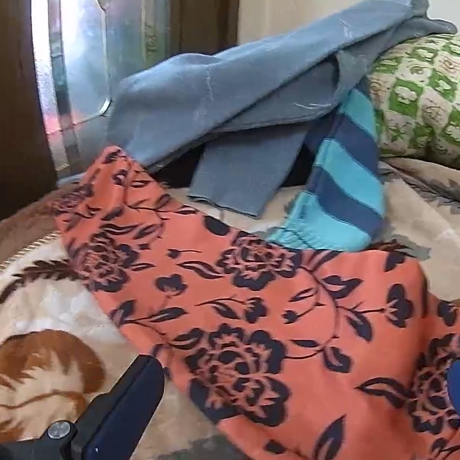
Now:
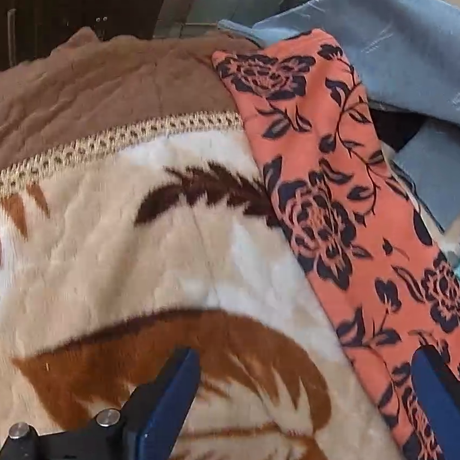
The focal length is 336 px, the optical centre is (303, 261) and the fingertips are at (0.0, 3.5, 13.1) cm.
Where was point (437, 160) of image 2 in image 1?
[230, 168]
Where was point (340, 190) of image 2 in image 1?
[126, 236]
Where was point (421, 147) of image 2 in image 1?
[207, 169]
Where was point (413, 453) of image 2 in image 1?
[201, 402]
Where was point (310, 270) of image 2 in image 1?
[93, 291]
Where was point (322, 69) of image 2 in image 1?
[109, 171]
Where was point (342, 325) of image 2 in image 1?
[113, 316]
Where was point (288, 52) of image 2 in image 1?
[88, 174]
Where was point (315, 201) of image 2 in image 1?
[93, 250]
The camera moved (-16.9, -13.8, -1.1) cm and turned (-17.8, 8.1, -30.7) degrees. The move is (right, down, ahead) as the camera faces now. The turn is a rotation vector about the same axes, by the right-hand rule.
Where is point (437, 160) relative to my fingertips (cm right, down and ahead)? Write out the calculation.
In image 1: (230, 168)
Lens distortion: too large to triangulate
Depth by eye ~ 29.6 cm
Right of the camera ~ 13.0 cm
Down from the camera ~ -9.8 cm
Offset = (right, down, depth) - fingertips = (13.0, -9.8, 29.6) - (0.0, 3.5, 13.1) = (13.0, -13.3, 16.5) cm
Between the fingers? no
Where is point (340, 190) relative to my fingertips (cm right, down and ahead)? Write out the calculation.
In image 1: (126, 236)
Lens distortion: too large to triangulate
Depth by eye ~ 23.6 cm
Right of the camera ~ 2.7 cm
Down from the camera ~ -5.1 cm
Offset = (right, down, depth) - fingertips = (2.7, -5.1, 23.6) - (0.0, 3.5, 13.1) = (2.7, -8.6, 10.5) cm
Between the fingers? no
